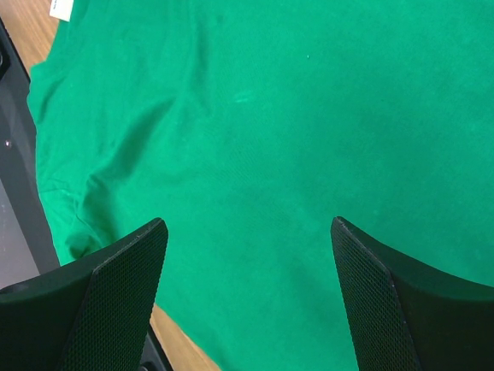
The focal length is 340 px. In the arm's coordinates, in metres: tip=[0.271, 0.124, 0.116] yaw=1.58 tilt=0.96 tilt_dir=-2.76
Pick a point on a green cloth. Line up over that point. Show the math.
Green cloth: pixel (249, 108)
Going straight down, the gripper lands at: (319, 207)
Offset right in the image ≈ -0.054 m
Offset up in the image ≈ 0.077 m
Image right, in the arm's axes = (cos(yaw), sin(yaw)) = (cos(1.58), sin(1.58)) = (-0.009, 1.000)
Image up, in the arm's axes = (-sin(yaw), cos(yaw)) = (-1.000, -0.009)
Move = offset right · image right + offset up · image up = -0.054 · (-0.009, 1.000) + 0.077 · (-1.000, -0.009) = (-0.077, -0.055) m
Target = tip + move = (0.271, 0.124) + (-0.077, -0.055) = (0.194, 0.069) m
Length of the move = √((-0.077)² + (-0.055)²) = 0.095 m
Lined up already (within 0.02 m)? 0.095 ≥ 0.02, so no
